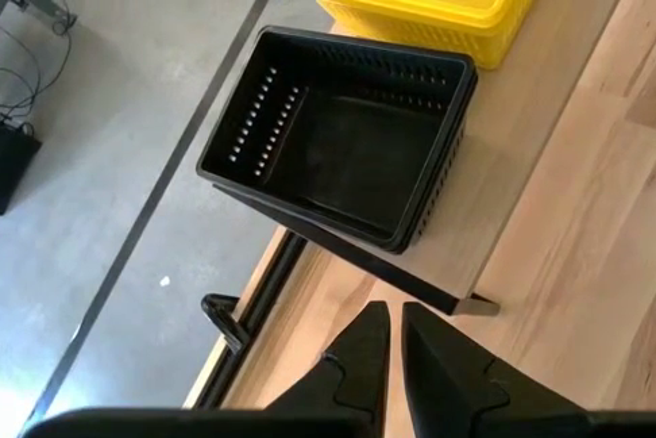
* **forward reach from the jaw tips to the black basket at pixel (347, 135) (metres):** 0.247
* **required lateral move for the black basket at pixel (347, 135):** left
